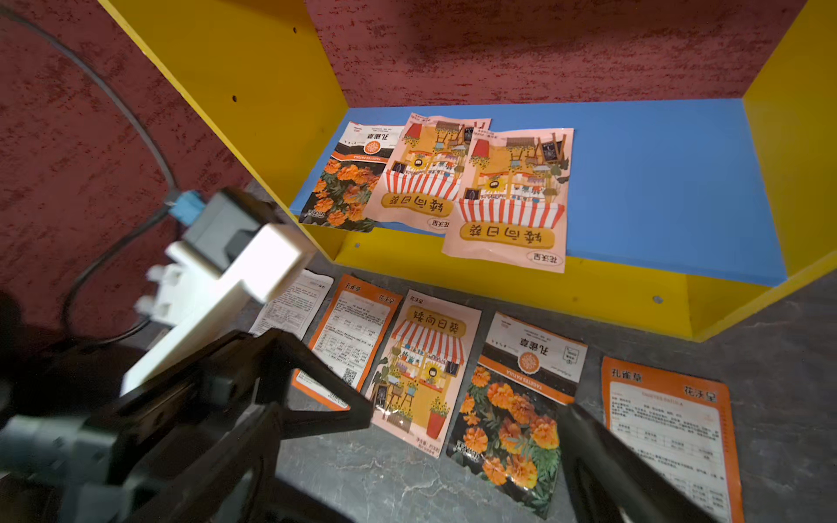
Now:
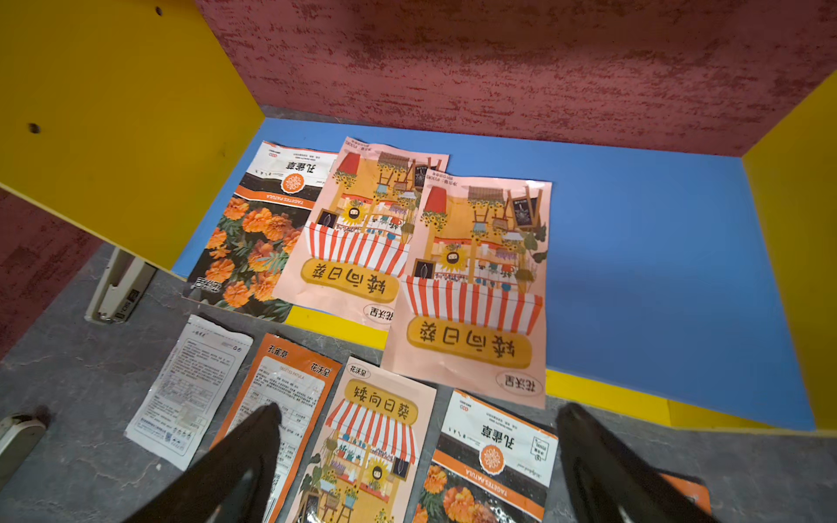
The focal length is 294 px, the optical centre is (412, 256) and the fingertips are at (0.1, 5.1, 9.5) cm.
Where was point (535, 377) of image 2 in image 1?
[557, 254]
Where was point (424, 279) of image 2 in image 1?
[472, 200]
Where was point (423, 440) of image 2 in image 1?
[470, 349]
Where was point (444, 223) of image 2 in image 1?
[487, 163]
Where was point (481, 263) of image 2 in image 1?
[516, 186]
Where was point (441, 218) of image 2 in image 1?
[485, 160]
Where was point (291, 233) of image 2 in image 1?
[372, 179]
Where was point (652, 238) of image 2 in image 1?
[657, 160]
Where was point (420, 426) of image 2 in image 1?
[468, 338]
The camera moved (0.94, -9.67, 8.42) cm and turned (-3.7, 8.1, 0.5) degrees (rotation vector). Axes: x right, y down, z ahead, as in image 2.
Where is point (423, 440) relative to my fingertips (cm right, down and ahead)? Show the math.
In image 1: (470, 349)
Lens distortion: small
Without the rotation = (470, 349) rotated by (3.7, -8.1, -0.5) degrees = (428, 327)
Disparity in y = 327 - 440 = -113 px
Pixels from centre = 327 - 256 = 71 px
Depth = (focal length · move down - pixels from centre · move ahead) / disparity = (294 · (-9.67) - 71 · 8.42) / (-113) = (-2842.98 - 597.82) / (-113) = -3440.8 / (-113) = 30.4 cm
Right of the camera ≈ 1.2 cm
Down from the camera ≈ 17.8 cm
From the fingertips = (right, down, depth) - fingertips = (1.2, 17.8, 30.4) - (0.1, 5.1, 9.5) = (1.1, 12.7, 20.9) cm
Between the fingers? no
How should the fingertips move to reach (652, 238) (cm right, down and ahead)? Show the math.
In image 1: (657, 160)
Lens distortion: small, but non-square pixels can throw off triangulation
Depth ≈ 23.0 cm
Right of the camera = (x - centre x) · depth / focal length = (652 - 412) · 23.0 / 294 = 18.8 cm
Down from the camera = (y - centre y) · depth / focal length = (238 - 256) · 23.0 / 294 = -1.4 cm
From the fingertips = (right, down, depth) - fingertips = (18.8, -1.4, 23.0) - (0.1, 5.1, 9.5) = (18.7, -6.5, 13.5) cm
Between the fingers? no
